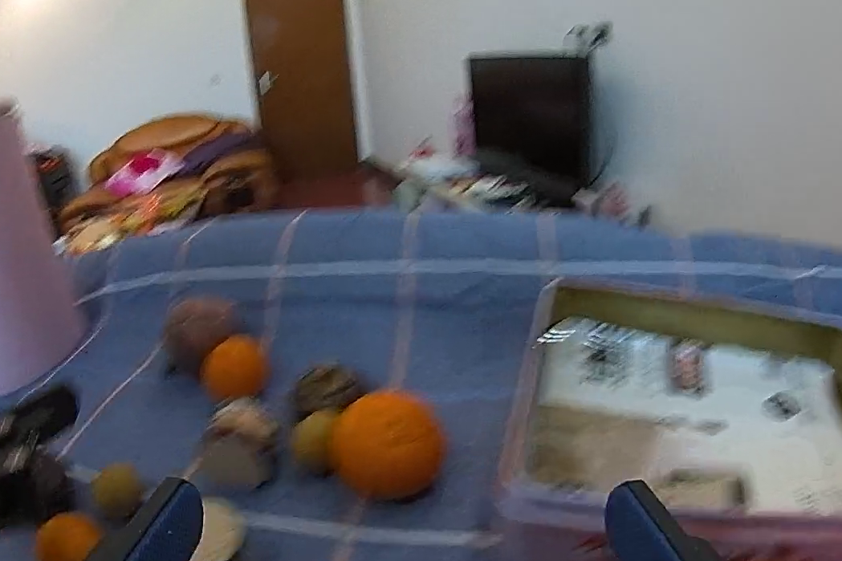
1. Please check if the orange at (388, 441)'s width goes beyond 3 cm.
yes
